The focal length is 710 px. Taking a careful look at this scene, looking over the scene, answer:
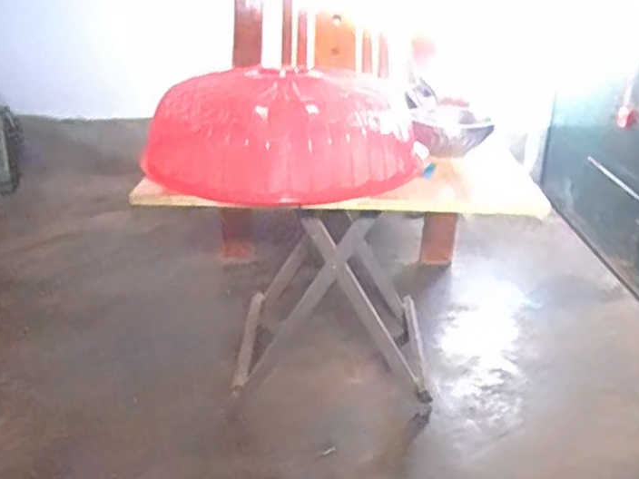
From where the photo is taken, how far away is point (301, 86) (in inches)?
43.77

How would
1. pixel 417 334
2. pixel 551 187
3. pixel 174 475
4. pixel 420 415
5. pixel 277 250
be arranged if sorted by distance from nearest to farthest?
pixel 174 475 < pixel 420 415 < pixel 417 334 < pixel 277 250 < pixel 551 187

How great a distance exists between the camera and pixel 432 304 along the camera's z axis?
5.766ft

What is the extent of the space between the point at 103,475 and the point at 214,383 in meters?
0.26

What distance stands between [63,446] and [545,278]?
133.3 cm

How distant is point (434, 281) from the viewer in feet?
6.26

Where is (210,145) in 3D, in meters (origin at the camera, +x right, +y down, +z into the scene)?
(-0.173, -0.149, 1.116)

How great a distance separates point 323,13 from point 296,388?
1070 mm

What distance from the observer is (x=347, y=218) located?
122.7 centimetres

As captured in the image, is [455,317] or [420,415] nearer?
[420,415]

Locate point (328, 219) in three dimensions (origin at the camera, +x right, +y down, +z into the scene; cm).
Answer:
(1.5, -3.6, 123.1)

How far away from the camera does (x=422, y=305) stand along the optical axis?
1714 millimetres

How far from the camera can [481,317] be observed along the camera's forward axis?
1689mm

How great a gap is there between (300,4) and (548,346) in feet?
3.57

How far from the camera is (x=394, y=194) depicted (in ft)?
3.83

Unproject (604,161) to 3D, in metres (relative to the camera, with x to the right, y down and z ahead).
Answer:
(0.844, -0.230, 2.117)

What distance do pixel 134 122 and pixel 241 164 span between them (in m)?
1.21

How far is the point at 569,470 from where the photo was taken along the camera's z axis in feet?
4.34

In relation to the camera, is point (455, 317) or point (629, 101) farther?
point (629, 101)

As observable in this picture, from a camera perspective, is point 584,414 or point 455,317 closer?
point 584,414

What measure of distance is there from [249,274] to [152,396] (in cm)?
52.8

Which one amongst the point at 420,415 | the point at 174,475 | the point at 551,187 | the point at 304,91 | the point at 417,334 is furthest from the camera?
the point at 551,187

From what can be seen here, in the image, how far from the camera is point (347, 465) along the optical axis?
51.40 inches
